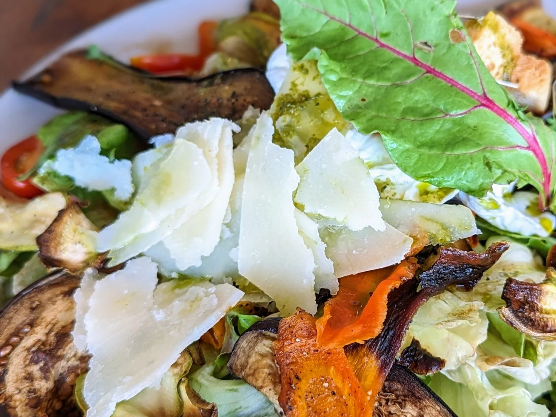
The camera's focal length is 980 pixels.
[INFO] the roasted carrot slice near (x=318, y=387) / the shaved parmesan near (x=274, y=225) distance (mm): 54
[INFO] Distance (the spot at pixel (x=554, y=212), the spot at pixel (x=91, y=67)) (mm): 183
[INFO] range offset the spot at pixel (x=299, y=22) behind the roasted carrot slice near (x=318, y=387) (mm): 46
[INFO] distance camera to the shaved parmesan near (x=274, y=225) (mm): 294
[INFO] the spot at pixel (x=554, y=212) depth value (mm): 333
[INFO] the spot at pixel (x=50, y=392) or the spot at pixel (x=91, y=67) farther away: spot at pixel (x=91, y=67)
